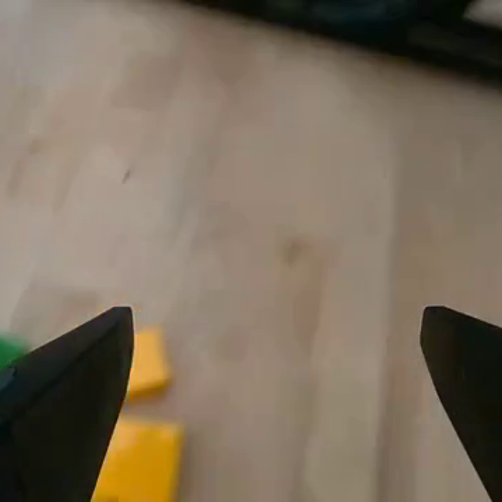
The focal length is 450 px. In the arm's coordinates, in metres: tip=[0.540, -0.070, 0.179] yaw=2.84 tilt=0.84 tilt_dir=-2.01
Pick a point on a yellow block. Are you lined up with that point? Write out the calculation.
Yellow block: at (151, 374)
Where the gripper would land if lowered straight down: (207, 425)
Error right in the picture ≈ -0.034 m
Error up in the picture ≈ 0.023 m
Picture right, in the arm's axes = (cos(yaw), sin(yaw)) = (cos(2.84), sin(2.84)) = (-0.955, 0.297)
Picture up, in the arm's axes = (-sin(yaw), cos(yaw)) = (-0.297, -0.955)
Move = error right · picture right + error up · picture up = -0.034 · (-0.955, 0.297) + 0.023 · (-0.297, -0.955) = (0.026, -0.032) m
New position = tip + move = (0.540, -0.070) + (0.026, -0.032) = (0.566, -0.102) m
Length of the move = √(0.026² + (-0.032)²) = 0.041 m
Lined up (within 0.02 m)? 0.041 ≥ 0.02, so no
